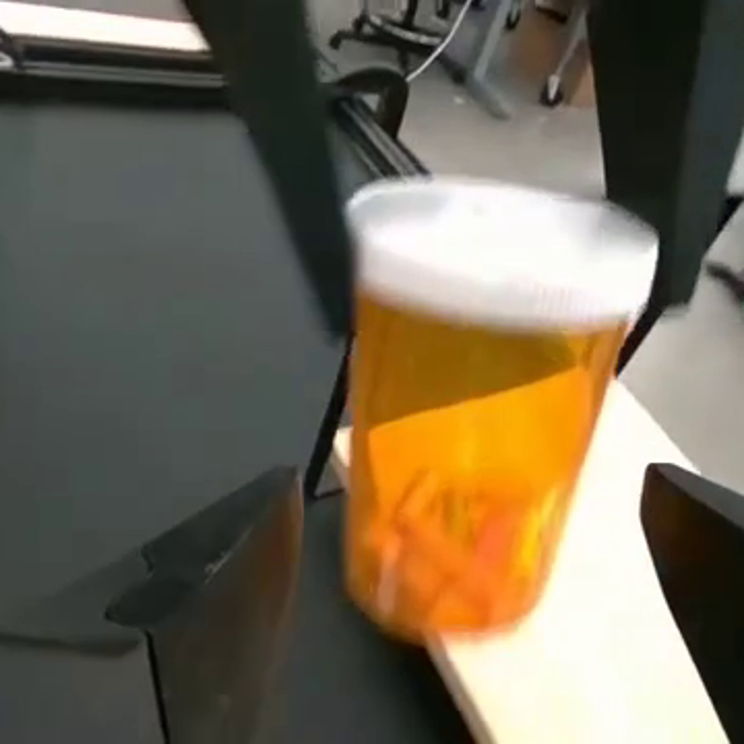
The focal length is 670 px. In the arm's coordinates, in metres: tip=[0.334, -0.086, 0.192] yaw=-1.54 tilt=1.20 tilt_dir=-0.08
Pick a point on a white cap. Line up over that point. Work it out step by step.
White cap: pixel (482, 251)
Going straight down, the gripper lands at: (470, 489)
Offset right in the picture: about -0.012 m
Offset up in the picture: about 0.007 m
Picture right, in the arm's axes = (cos(yaw), sin(yaw)) = (cos(-1.54), sin(-1.54)) = (0.031, -1.000)
Picture up, in the arm's axes = (-sin(yaw), cos(yaw)) = (1.000, 0.031)
Move = offset right * picture right + offset up * picture up = -0.012 * (0.031, -1.000) + 0.007 * (1.000, 0.031) = (0.007, 0.012) m
New position = tip + move = (0.334, -0.086) + (0.007, 0.012) = (0.341, -0.074) m
Distance to move = sqrt(0.007^2 + 0.012^2) = 0.014 m
Lined up already (within 0.02 m)? 0.014 < 0.02, so yes
